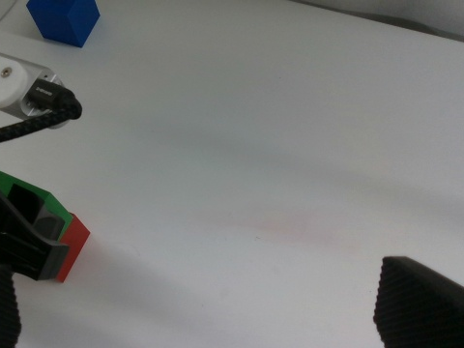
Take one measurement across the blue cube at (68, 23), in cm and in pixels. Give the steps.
True span ≈ 6.5 cm
Edge pixels: (36, 23), (95, 23)
Span in pixels = 95 - 36 = 59 px
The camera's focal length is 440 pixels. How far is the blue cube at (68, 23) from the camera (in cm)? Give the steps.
Depth = focal length · true span / span in pixels = 440 · 6.5 / 59 = 48.5 cm
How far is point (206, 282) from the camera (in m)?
0.380
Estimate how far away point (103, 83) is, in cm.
48.0
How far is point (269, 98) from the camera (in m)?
0.453
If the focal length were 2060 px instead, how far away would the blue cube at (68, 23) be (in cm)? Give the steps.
Depth = focal length · true span / span in pixels = 2060 · 6.5 / 59 = 226.9 cm
